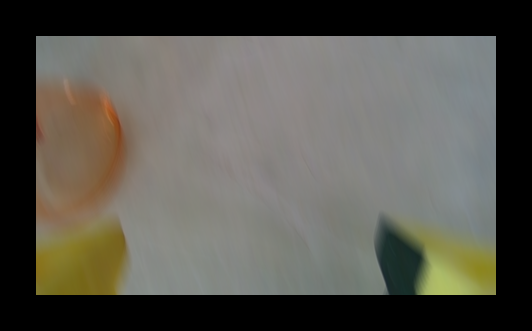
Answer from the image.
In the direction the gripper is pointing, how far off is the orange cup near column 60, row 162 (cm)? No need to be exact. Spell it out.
Thirteen centimetres.
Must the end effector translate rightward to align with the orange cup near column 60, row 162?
No.
